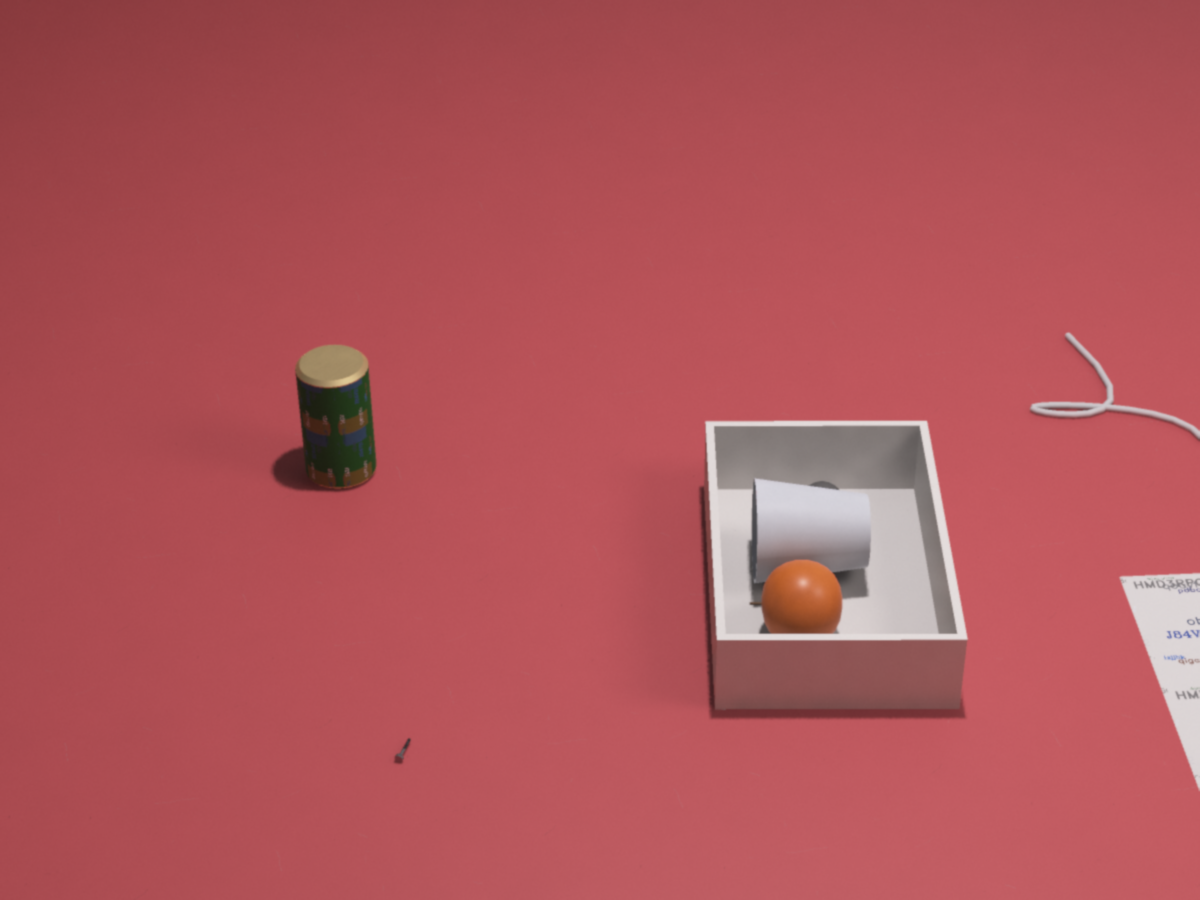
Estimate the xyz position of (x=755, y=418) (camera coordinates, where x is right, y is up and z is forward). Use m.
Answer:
(0.150, 0.030, 2.197)

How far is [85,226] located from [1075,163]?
111.1cm

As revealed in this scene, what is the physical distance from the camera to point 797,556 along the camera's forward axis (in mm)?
1944

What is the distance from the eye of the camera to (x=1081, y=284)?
2386 mm

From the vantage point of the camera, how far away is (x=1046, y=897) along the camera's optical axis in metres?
1.700

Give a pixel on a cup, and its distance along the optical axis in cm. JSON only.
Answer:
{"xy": [808, 527], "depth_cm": 193.9}

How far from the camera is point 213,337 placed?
91.29 inches

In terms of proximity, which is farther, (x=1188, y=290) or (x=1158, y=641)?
(x=1188, y=290)

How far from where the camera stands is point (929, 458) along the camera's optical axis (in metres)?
2.017

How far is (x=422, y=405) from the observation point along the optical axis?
221.9 cm

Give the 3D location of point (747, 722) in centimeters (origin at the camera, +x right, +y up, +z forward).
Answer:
(12.0, -22.2, 185.5)

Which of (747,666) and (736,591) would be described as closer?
(747,666)

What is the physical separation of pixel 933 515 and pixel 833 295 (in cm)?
46.2

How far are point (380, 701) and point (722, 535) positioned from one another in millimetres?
360

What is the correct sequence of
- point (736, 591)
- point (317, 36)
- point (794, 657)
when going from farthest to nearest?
point (317, 36) → point (736, 591) → point (794, 657)

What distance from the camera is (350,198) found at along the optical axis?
2.543 metres

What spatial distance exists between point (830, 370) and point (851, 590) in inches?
13.52

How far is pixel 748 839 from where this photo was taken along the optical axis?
1750 millimetres
